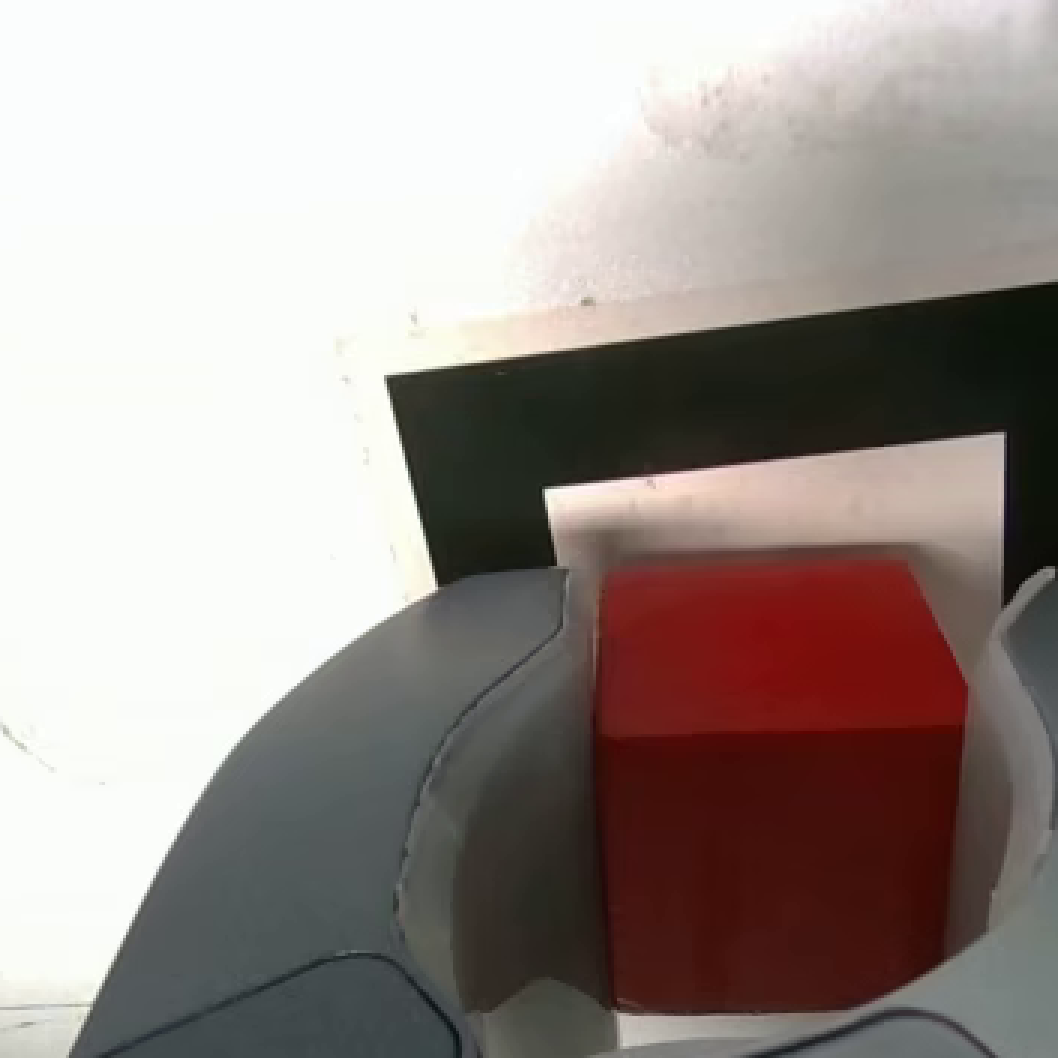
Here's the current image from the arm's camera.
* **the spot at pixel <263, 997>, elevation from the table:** 100 millimeters
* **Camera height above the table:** 151 millimeters
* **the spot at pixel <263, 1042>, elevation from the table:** 103 millimeters
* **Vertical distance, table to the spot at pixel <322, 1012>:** 101 millimeters
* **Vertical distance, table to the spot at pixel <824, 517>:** 0 millimeters
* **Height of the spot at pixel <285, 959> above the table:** 97 millimeters
